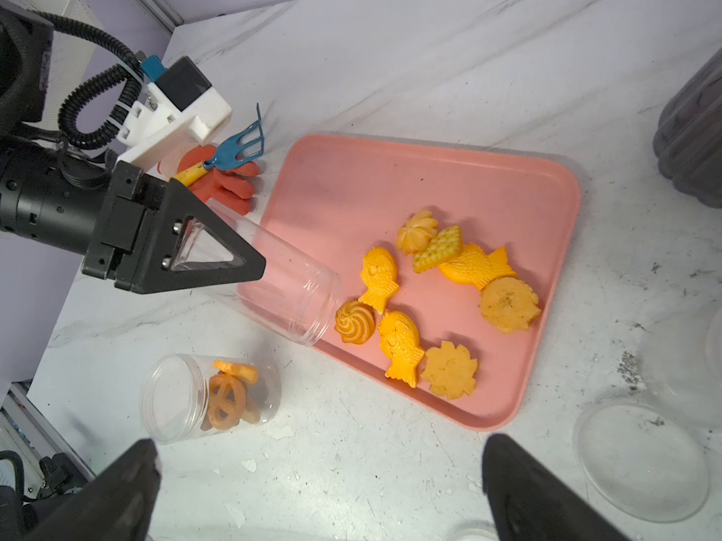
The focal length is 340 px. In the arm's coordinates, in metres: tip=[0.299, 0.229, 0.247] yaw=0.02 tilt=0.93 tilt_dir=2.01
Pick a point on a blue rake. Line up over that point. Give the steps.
Blue rake: at (238, 147)
Spot straight below the gripper: (447, 419)
Gap right in the picture ≈ -0.242 m
Gap up in the picture ≈ 0.321 m
Picture right, in the arm's axes = (cos(yaw), sin(yaw)) = (cos(0.02), sin(0.02)) = (1.000, 0.020)
Picture up, in the arm's axes = (-sin(yaw), cos(yaw)) = (-0.020, 1.000)
Move = gap right × picture right + gap up × picture up = -0.242 × (1.000, 0.020) + 0.321 × (-0.020, 1.000) = (-0.248, 0.316) m
Target = tip + move = (0.299, 0.229) + (-0.248, 0.316) = (0.051, 0.545) m
Distance to move = √((-0.248)² + 0.316²) = 0.402 m
Lined up to begin with (within 0.02 m)? 0.402 ≥ 0.02, so no
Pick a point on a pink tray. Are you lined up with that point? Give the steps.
Pink tray: at (363, 186)
Spot straight below the gripper: (447, 419)
Gap right in the picture ≈ -0.065 m
Gap up in the picture ≈ 0.220 m
Picture right, in the arm's axes = (cos(yaw), sin(yaw)) = (cos(0.02), sin(0.02)) = (1.000, 0.020)
Picture up, in the arm's axes = (-sin(yaw), cos(yaw)) = (-0.020, 1.000)
Move = gap right × picture right + gap up × picture up = -0.065 × (1.000, 0.020) + 0.220 × (-0.020, 1.000) = (-0.069, 0.219) m
Target = tip + move = (0.299, 0.229) + (-0.069, 0.219) = (0.230, 0.448) m
Distance to move = √((-0.069)² + 0.219²) = 0.230 m
Lined up (within 0.02 m)? 0.230 ≥ 0.02, so no
